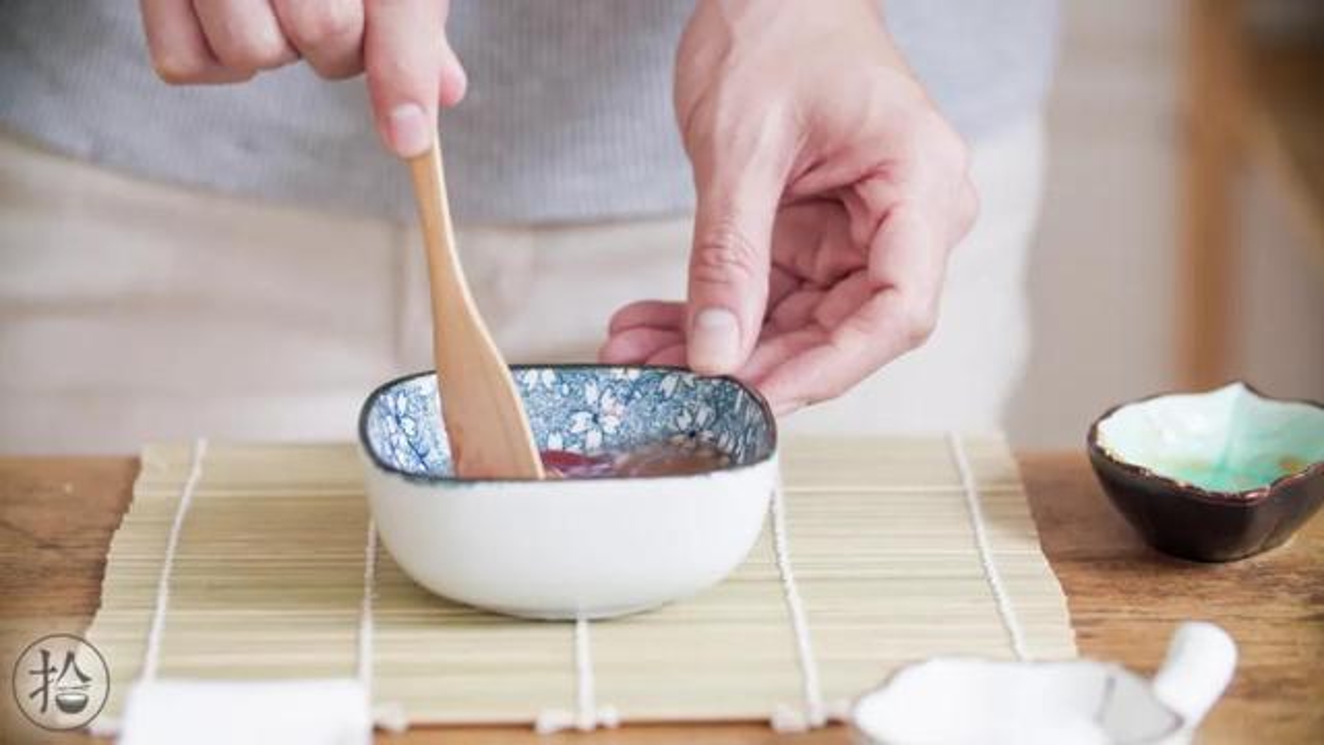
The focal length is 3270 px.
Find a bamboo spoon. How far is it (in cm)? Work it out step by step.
Location: (468, 352)
Edge pixels: (418, 158), (501, 477)
Size in the image = √((501 − 418)² + (477 − 158)²) = 330 px
Real size ≈ 9.3 cm
Depth = focal length × real size ÷ size in the image = 3270 × 9.3 ÷ 330 = 92.2 cm
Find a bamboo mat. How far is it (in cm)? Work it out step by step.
Location: (677, 661)
Edge pixels: (106, 594), (1058, 586)
Size in the image = √((1058 − 106)² + (594 − 586)²) = 952 px
Real size ≈ 26.8 cm
Depth = focal length × real size ÷ size in the image = 3270 × 26.8 ÷ 952 = 92.1 cm
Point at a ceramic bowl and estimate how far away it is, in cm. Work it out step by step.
Location: (572, 514)
Edge pixels: (373, 505), (774, 481)
Size in the image = √((774 − 373)² + (505 − 481)²) = 402 px
Real size ≈ 10.9 cm
Depth = focal length × real size ÷ size in the image = 3270 × 10.9 ÷ 402 = 88.7 cm
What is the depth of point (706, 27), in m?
1.052
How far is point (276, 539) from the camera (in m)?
0.971
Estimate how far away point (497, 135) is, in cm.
113.4
